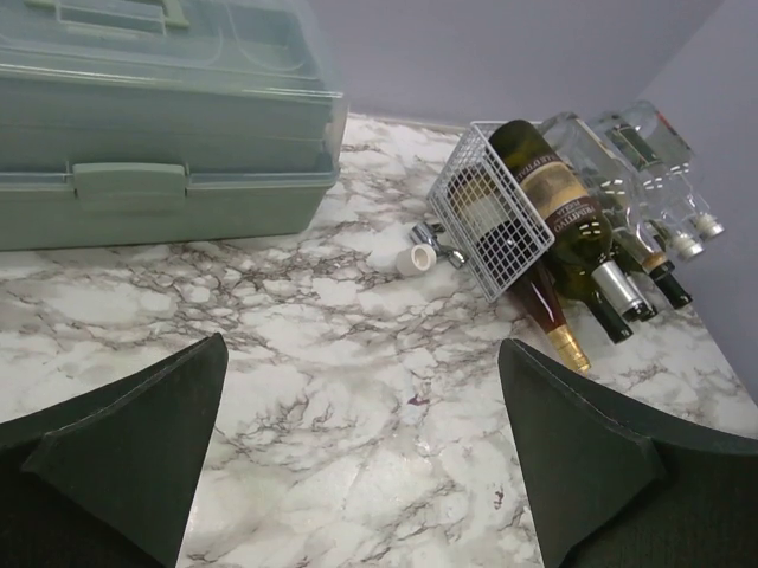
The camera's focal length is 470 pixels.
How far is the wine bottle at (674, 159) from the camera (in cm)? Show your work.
Physical size ≈ 23.7 cm
Opposite edges: (636, 102), (722, 231)
Size in pixels = √((722 - 636)² + (231 - 102)²) = 155 px
Depth = focal length · physical size / size in pixels = 470 · 23.7 / 155 = 71.9 cm
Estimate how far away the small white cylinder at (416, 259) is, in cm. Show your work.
Physical size ≈ 5.5 cm
Opposite edges: (397, 268), (435, 252)
Size in pixels = √((435 - 397)² + (268 - 252)²) = 41 px
Depth = focal length · physical size / size in pixels = 470 · 5.5 / 41 = 63.0 cm
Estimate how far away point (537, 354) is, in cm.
12.6
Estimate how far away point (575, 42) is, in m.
0.793
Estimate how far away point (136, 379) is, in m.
0.106
